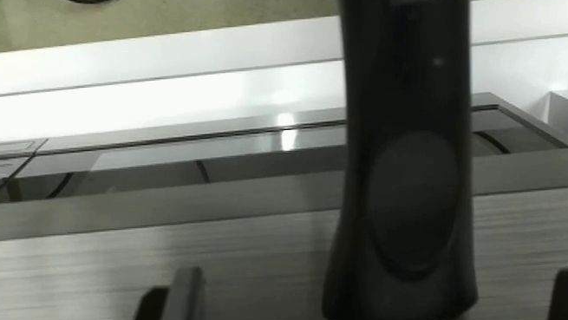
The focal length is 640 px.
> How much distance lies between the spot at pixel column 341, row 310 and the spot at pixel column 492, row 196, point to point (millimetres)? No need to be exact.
Approximately 82 millimetres.
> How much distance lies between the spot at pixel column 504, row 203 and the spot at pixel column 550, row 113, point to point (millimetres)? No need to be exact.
Approximately 453 millimetres.
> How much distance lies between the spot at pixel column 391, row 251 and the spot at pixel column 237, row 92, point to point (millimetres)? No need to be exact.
Approximately 497 millimetres.
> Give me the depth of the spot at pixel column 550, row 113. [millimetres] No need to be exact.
630 millimetres from the camera.
